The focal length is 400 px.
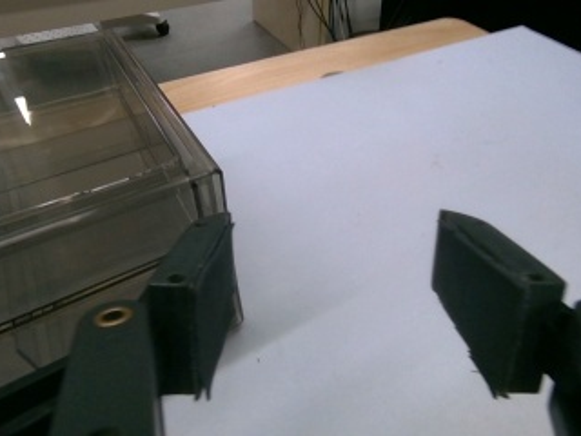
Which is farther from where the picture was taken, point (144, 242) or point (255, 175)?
point (255, 175)

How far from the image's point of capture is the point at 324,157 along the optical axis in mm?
297

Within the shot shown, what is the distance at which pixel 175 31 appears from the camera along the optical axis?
1.790 m

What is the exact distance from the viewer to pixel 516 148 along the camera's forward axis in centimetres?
31.2

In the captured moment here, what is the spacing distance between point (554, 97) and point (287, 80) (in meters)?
0.257

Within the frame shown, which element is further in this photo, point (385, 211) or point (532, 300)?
point (385, 211)

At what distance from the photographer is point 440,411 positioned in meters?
0.178

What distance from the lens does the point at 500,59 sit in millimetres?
416

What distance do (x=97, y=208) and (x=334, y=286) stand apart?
0.457 ft

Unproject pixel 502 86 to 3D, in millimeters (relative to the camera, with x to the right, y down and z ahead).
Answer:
(204, -127, 377)

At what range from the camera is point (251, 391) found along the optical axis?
0.181 m

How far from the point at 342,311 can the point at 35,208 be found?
0.149 meters

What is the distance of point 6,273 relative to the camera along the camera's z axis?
114 mm

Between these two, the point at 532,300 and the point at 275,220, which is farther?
the point at 275,220

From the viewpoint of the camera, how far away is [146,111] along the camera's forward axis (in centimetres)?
15.6

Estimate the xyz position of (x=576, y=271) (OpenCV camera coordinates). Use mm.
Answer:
(171, 32, 232)

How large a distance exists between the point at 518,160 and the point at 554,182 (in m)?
0.030
